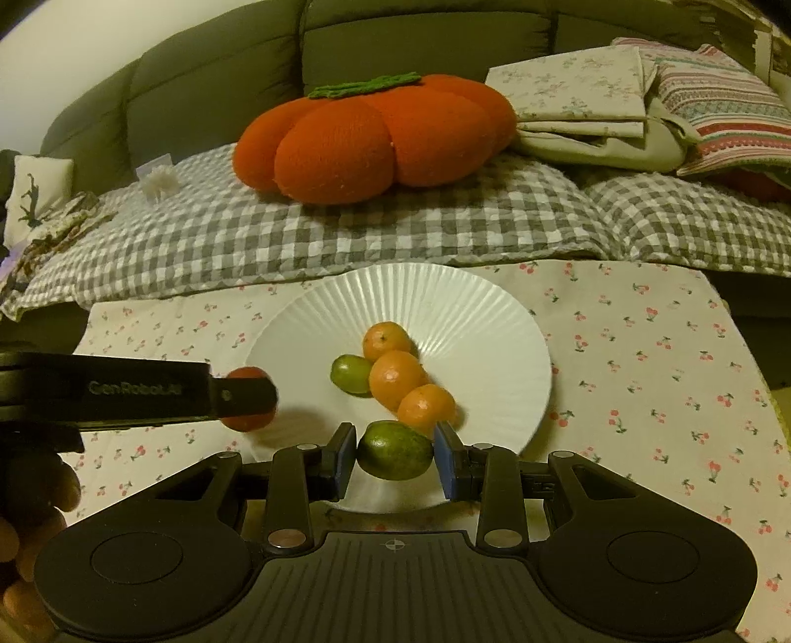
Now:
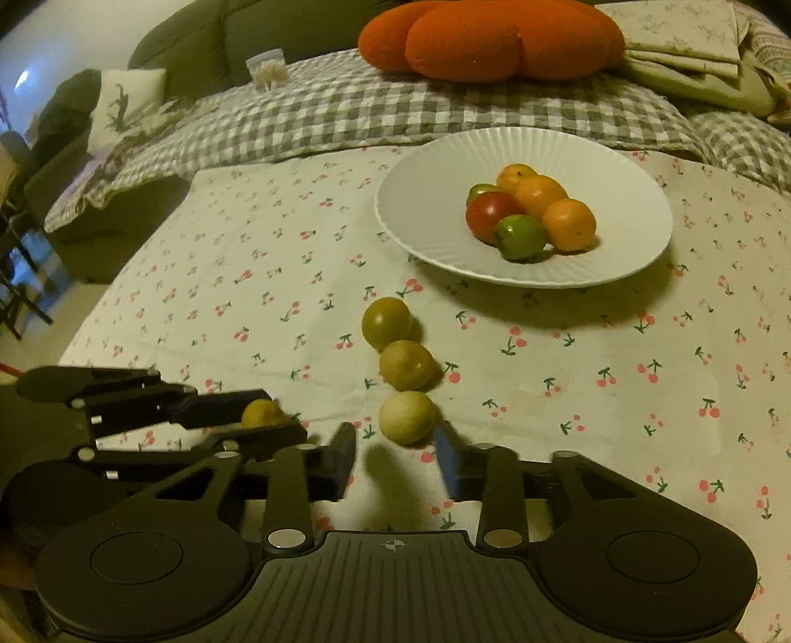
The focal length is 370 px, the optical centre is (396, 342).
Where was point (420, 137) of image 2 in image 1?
[294, 274]
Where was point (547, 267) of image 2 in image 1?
hidden
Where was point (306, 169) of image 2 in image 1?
[189, 313]
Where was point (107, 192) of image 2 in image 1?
[18, 307]
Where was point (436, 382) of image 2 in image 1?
hidden
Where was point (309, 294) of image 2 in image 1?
hidden
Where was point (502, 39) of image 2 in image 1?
[372, 152]
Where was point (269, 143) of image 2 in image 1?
[154, 279]
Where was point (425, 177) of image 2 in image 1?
[289, 348]
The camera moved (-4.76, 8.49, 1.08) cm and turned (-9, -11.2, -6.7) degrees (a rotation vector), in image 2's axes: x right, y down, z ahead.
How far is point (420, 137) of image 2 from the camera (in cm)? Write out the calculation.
In image 1: (294, 274)
Lens distortion: too large to triangulate
Depth by eye ≈ 35.6 cm
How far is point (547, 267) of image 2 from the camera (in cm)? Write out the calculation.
In image 1: hidden, so can't triangulate
Depth by eye ≈ 19.8 cm
